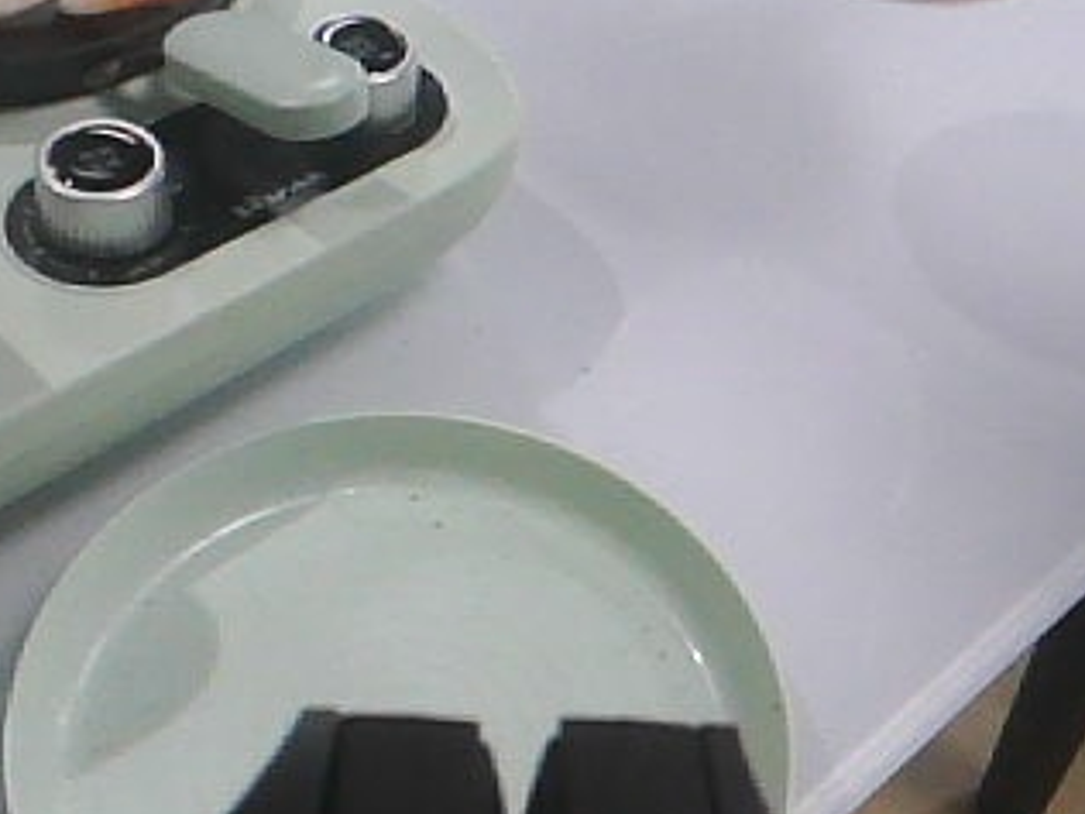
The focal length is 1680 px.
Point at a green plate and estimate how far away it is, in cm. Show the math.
Location: (461, 568)
Edge pixels: (8, 722), (729, 582)
Span in the image = √((729 − 8)² + (722 − 582)²) = 734 px
Physical span ≈ 18.0 cm
Depth = focal length × physical span / span in the image = 1680 × 18.0 / 734 = 41.2 cm
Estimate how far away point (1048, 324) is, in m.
0.538
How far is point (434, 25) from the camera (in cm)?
50.8
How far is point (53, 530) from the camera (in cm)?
44.4
